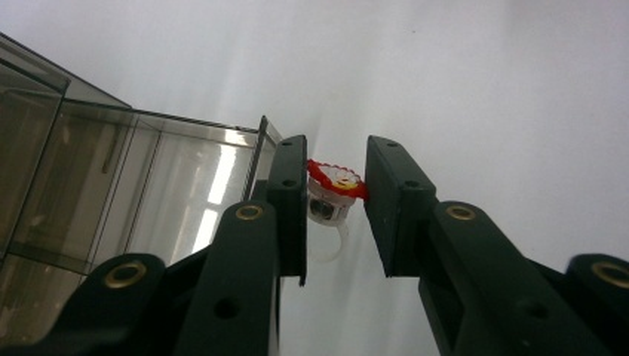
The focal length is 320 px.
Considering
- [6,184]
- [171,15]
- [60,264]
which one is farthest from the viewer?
[171,15]

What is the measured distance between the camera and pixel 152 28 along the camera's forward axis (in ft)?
0.61

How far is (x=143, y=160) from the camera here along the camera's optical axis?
0.559 feet

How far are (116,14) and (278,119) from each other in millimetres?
129

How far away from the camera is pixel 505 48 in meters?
0.14

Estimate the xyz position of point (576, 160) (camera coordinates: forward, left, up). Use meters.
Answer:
(0.131, -0.107, 0.007)

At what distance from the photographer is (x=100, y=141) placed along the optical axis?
15.8 centimetres

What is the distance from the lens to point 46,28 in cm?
20.3

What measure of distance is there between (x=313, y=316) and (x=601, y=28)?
0.579ft

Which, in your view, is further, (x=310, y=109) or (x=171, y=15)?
(x=171, y=15)

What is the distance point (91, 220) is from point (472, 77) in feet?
0.65

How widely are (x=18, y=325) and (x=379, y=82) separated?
0.19 meters

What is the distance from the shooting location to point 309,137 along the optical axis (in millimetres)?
155

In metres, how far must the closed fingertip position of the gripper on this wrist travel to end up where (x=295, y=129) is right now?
0.06

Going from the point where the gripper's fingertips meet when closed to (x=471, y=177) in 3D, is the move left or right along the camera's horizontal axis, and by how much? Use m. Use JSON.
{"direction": "right", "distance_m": 0.057}

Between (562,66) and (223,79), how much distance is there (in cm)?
16.0

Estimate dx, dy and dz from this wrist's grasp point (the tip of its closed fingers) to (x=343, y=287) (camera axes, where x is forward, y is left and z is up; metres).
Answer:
(0.028, -0.003, -0.045)

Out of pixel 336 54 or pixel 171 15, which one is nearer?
pixel 336 54

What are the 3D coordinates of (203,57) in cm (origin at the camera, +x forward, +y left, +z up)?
(17.6, 6.1, 6.6)

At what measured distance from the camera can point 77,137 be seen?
14.7cm

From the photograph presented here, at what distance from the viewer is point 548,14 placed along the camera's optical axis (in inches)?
5.69

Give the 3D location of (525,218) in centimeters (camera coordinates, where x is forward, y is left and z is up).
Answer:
(13.1, -8.6, -1.7)

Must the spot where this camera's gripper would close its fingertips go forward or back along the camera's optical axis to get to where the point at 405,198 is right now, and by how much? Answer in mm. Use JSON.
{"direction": "back", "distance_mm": 46}

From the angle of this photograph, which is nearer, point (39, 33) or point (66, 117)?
point (66, 117)

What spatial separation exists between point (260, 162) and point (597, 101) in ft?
0.47

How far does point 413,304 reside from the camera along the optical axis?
0.434 feet

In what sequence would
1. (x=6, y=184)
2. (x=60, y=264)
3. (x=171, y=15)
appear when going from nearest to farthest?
(x=6, y=184), (x=60, y=264), (x=171, y=15)
